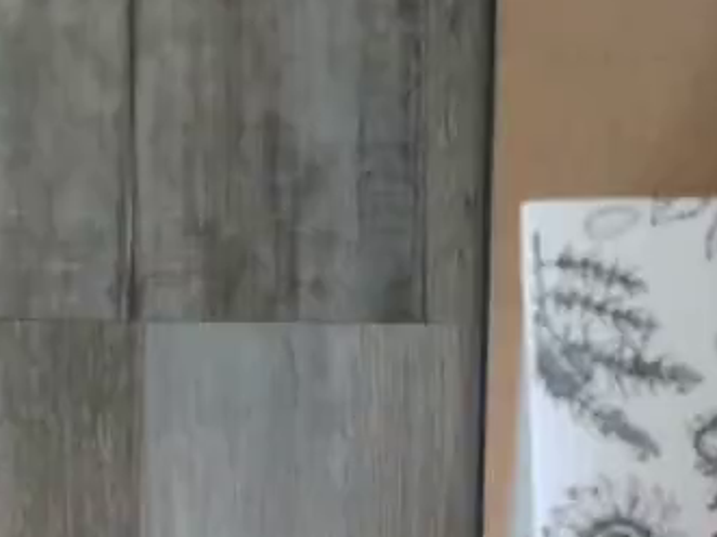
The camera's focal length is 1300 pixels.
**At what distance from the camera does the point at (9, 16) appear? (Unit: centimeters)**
40.1

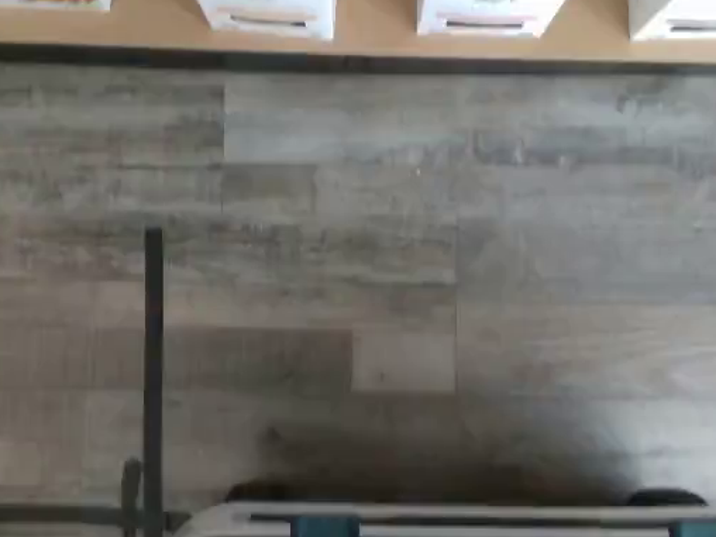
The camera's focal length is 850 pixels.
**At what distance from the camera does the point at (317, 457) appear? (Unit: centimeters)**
87.2

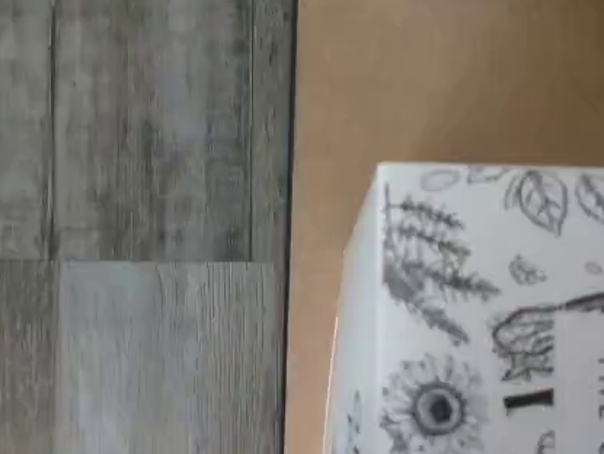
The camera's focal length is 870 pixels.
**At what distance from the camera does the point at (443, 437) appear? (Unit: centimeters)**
12.1

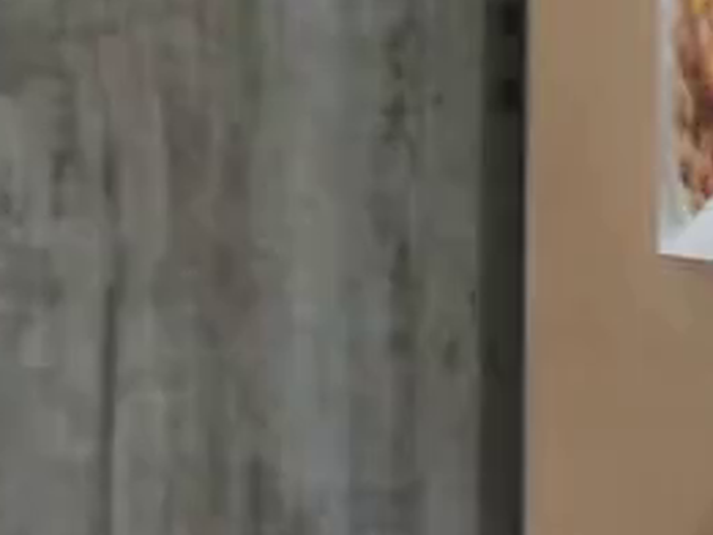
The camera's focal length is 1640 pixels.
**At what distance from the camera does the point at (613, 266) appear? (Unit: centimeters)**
40.0

